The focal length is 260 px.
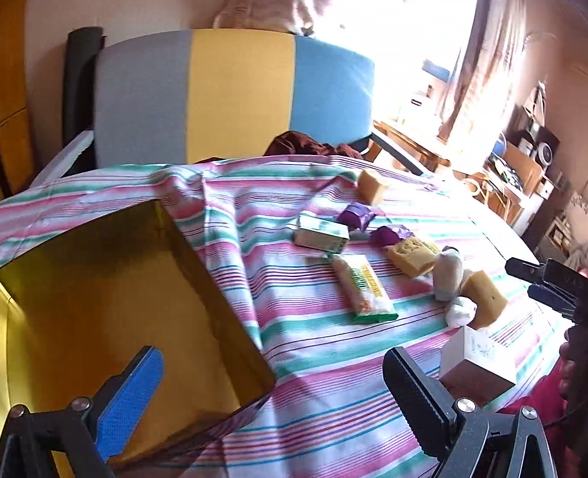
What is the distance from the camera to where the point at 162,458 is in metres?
0.135

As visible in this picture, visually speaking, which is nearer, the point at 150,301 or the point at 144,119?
the point at 150,301

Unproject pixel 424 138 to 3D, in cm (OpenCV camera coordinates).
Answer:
(67.9, -53.8, 118.6)

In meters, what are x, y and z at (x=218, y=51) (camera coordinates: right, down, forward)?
(-0.247, -0.681, 0.742)

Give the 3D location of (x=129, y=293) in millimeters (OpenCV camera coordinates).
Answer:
(-186, 58, 254)

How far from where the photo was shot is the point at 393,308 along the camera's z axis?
29.1cm

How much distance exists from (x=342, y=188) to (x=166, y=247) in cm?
35.1

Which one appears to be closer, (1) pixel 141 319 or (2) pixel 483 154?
(1) pixel 141 319

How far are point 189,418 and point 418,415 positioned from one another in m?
0.191

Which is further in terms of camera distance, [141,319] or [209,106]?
[209,106]

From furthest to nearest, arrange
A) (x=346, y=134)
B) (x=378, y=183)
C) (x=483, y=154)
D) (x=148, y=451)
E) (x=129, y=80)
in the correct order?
(x=483, y=154)
(x=346, y=134)
(x=129, y=80)
(x=378, y=183)
(x=148, y=451)

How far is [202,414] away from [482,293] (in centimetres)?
39.0

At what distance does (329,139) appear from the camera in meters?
1.021

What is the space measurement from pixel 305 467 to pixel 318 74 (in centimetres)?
110.7

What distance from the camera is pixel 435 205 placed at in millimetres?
601

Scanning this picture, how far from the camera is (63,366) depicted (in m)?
0.166

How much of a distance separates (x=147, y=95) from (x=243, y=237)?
0.773 m

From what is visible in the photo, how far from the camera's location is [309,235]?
1.156 feet

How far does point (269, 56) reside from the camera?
80.1 centimetres

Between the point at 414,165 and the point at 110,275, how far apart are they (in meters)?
0.931

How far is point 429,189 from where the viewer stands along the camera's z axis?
745 mm

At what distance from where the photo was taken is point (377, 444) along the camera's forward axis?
0.576 feet

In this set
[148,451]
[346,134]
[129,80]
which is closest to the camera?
[148,451]
